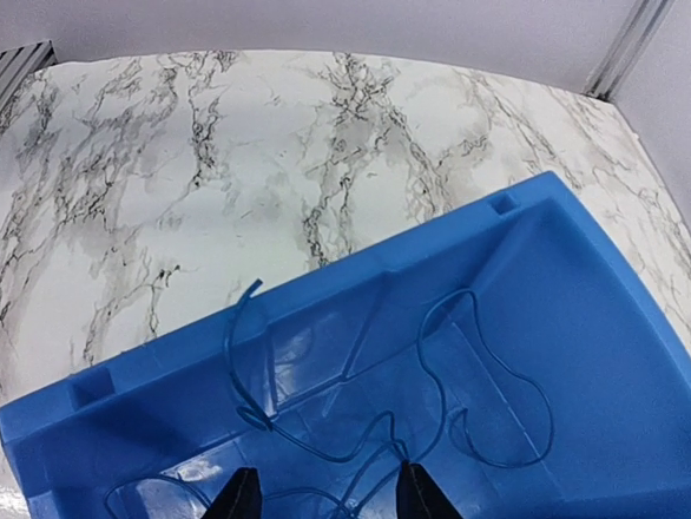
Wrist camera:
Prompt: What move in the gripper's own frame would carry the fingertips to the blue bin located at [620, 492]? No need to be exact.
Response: 14 cm right; 6 cm down; 2 cm forward

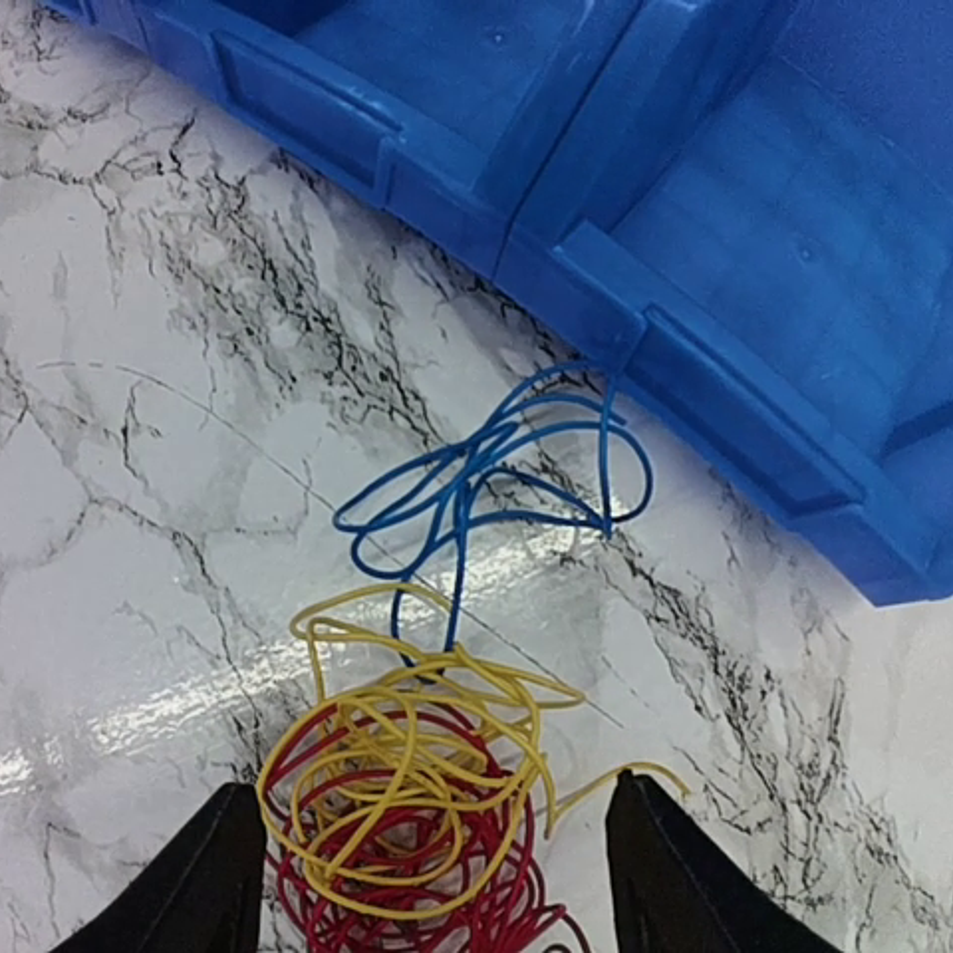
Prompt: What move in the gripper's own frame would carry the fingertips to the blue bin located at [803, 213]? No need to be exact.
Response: 15 cm right; 8 cm up; 19 cm forward

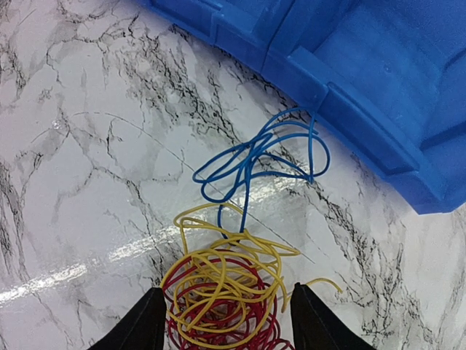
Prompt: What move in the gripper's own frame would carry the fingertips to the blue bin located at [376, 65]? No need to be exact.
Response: 14 cm right; 9 cm up; 15 cm forward

